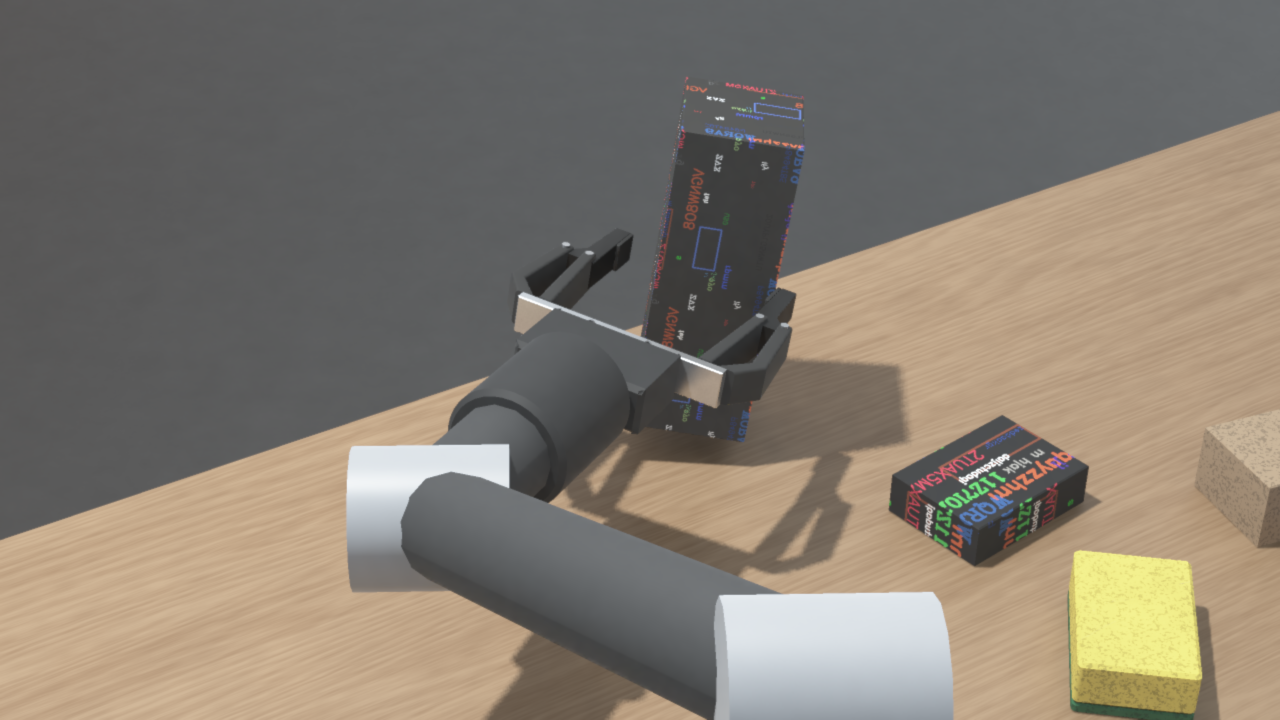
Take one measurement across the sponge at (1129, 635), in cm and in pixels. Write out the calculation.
True span ≈ 6.7 cm
Edge pixels: (1068, 635), (1197, 635)
Span in pixels = 1197 − 1068 = 129 px
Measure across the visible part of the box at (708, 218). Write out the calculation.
True span ≈ 7.0 cm
Edge pixels: (662, 211), (786, 232)
Span in pixels = √((786 − 662)² + (232 − 211)²) = 126 px
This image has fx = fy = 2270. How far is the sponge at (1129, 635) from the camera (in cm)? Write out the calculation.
Distance from the camera = focal length × true span / span in pixels = 2270 × 6.7 / 129 = 117.9 cm
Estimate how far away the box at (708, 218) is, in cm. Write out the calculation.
Distance from the camera = focal length × true span / span in pixels = 2270 × 7.0 / 126 = 126.1 cm
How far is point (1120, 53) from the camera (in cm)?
384.6
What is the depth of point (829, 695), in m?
0.737
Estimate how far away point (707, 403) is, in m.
1.201
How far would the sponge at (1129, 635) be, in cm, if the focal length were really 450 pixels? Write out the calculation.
Distance from the camera = focal length × true span / span in pixels = 450 × 6.7 / 129 = 23.4 cm
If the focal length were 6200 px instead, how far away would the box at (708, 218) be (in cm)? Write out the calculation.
Distance from the camera = focal length × true span / span in pixels = 6200 × 7.0 / 126 = 344.4 cm
